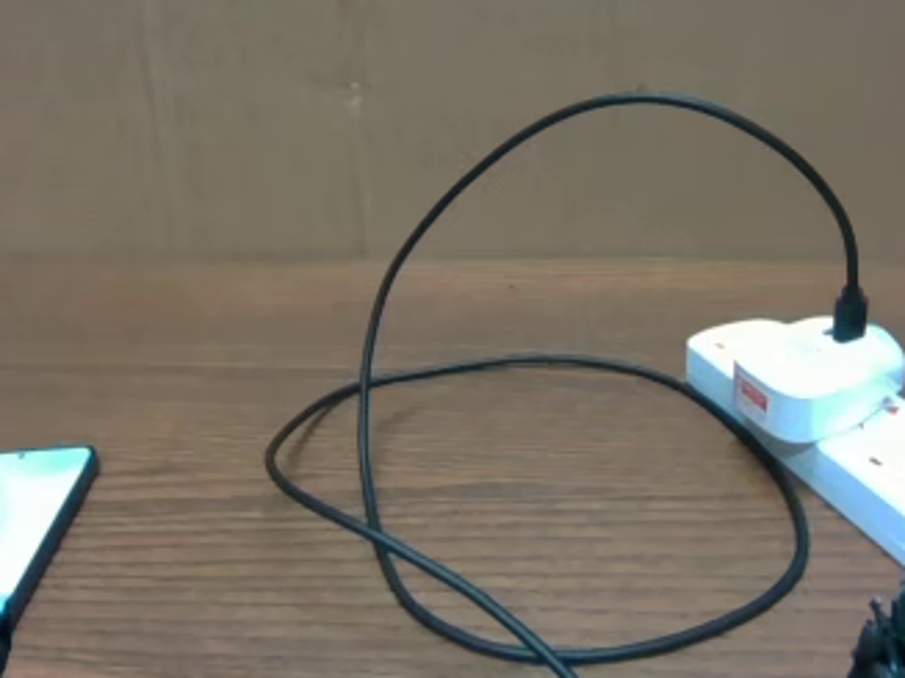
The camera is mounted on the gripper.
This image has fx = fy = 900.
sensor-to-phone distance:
40.8 cm
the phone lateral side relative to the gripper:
Left
